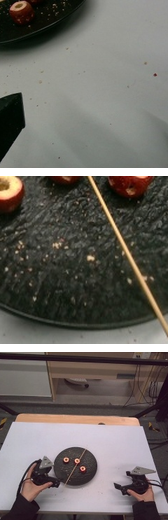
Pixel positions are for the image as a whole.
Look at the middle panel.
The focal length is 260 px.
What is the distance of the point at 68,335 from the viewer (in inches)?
5.92

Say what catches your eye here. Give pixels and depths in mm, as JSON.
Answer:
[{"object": "thin wooden skewer", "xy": [121, 243], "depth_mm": 168}, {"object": "round black textured plate", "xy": [161, 238], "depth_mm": 179}]

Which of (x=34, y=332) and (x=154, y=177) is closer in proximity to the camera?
(x=34, y=332)

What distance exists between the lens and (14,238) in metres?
0.16

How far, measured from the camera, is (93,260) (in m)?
0.16

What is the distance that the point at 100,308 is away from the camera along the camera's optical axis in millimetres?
141

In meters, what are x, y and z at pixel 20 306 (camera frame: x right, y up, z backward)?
(-0.033, -0.024, -0.129)

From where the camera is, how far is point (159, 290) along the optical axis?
0.506 feet

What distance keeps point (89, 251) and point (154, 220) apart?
0.05 m

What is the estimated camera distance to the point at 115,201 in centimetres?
19.3

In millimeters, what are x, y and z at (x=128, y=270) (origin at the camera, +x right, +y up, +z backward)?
(26, -6, -162)

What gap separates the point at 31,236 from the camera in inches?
6.45

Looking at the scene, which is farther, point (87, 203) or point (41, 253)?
point (87, 203)

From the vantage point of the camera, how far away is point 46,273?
0.15 m

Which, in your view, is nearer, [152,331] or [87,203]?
[152,331]

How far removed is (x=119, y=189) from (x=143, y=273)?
6.5 cm

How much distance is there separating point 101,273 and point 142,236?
0.04m

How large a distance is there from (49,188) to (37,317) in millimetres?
102
